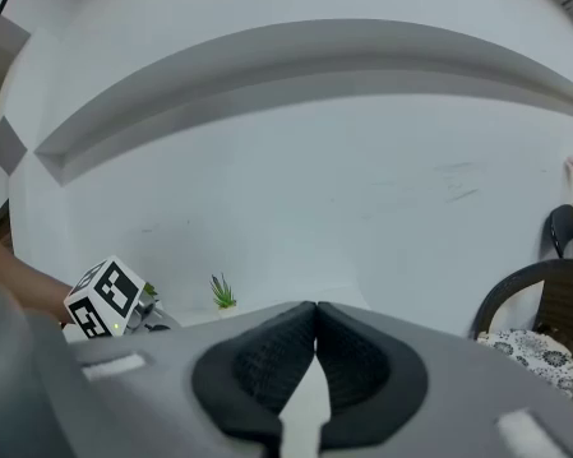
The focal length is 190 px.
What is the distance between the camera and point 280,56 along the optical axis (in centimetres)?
46.0

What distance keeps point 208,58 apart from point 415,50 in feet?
2.22

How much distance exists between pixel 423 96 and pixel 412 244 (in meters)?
0.51

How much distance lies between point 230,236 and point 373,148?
503 mm

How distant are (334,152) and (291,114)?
0.18 m

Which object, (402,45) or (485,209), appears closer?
(402,45)

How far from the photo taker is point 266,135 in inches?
20.95

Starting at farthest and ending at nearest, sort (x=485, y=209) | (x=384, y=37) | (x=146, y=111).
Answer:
(x=146, y=111)
(x=485, y=209)
(x=384, y=37)

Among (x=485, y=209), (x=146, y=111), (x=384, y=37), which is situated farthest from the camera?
(x=146, y=111)

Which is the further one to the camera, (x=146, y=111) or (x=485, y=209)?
(x=146, y=111)

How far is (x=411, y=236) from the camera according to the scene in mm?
520

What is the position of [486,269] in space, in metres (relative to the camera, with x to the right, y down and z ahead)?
(0.746, 0.184, 0.501)

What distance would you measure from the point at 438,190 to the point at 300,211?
1.480ft

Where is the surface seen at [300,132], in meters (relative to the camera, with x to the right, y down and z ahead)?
(0.036, -0.284, 0.520)

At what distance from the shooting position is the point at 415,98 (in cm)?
46.2

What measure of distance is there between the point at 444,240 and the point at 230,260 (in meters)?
0.69

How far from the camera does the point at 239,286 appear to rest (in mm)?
592

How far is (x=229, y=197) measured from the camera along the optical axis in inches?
22.21

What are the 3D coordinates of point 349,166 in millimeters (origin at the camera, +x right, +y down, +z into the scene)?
(179, -181, 517)

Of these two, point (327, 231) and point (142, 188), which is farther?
point (142, 188)

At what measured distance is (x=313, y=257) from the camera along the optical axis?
0.56m

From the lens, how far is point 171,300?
628 millimetres

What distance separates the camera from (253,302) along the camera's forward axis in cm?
59.4
